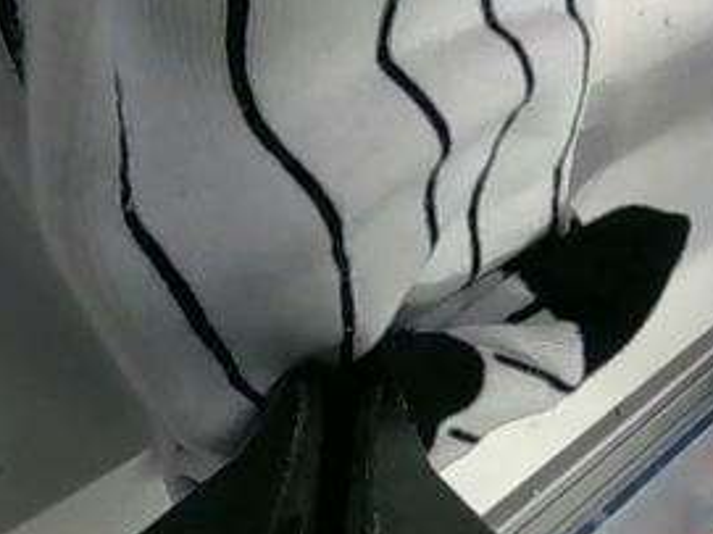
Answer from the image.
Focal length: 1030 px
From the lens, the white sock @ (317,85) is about 3.9 inches away.
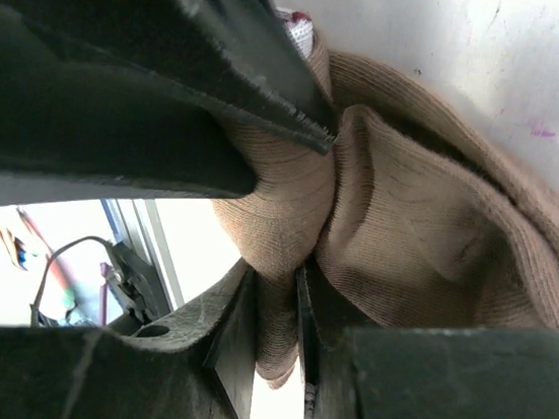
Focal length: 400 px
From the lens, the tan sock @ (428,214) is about 4.1 inches away.
